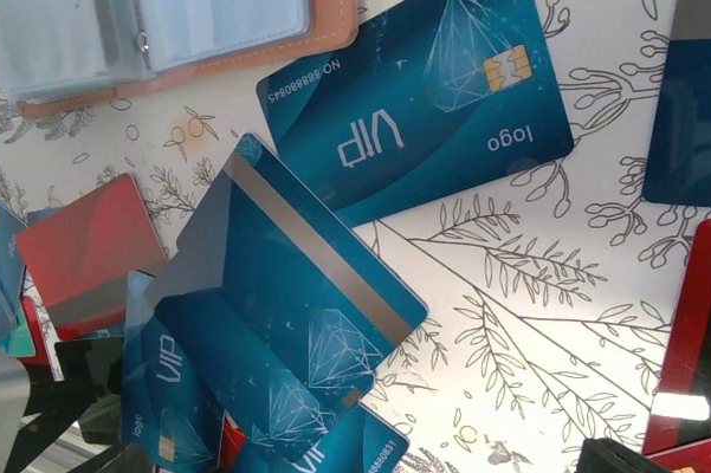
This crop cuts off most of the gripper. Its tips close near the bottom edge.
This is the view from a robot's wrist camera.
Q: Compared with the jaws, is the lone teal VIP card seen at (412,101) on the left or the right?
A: right
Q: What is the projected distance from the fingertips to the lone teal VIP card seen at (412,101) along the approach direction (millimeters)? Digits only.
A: 81
